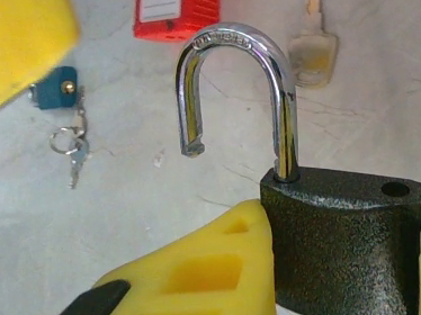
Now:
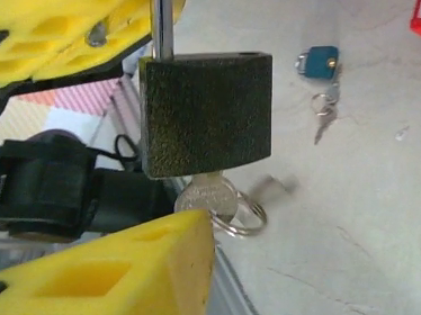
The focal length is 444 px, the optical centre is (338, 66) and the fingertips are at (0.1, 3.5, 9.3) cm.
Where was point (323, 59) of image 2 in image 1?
[56, 84]
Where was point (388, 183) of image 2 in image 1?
[157, 219]
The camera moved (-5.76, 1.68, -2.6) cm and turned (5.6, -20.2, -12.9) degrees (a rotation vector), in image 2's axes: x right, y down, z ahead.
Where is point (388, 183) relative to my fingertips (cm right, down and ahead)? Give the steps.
Match in image 1: (157, 219)
Lens distortion: small
Corrected for the turn = (157, 219) rotated by (-5.6, 20.2, 12.9) degrees = (287, 228)
Disparity in x = 287 - 388 = -101 px
Pixels from centre = 287 - 338 = -51 px
Depth = (focal length * move right - pixels from centre * move ahead) / disparity = (444 * (-5.76) - (-51) * (-2.6)) / (-101) = (-2557.44 - 132.6) / (-101) = -2690.04 / (-101) = 26.6 cm
Right of the camera = (x - centre x) * depth / focal length = (388 - 338) * 26.6 / 444 = 3.0 cm
Down from the camera = (y - centre y) * depth / focal length = (183 - 66) * 26.6 / 444 = 7.0 cm
Offset = (right, down, depth) - fingertips = (3.0, 7.0, 26.6) - (0.1, 3.5, 9.3) = (2.9, 3.5, 17.3) cm
Between the fingers? no
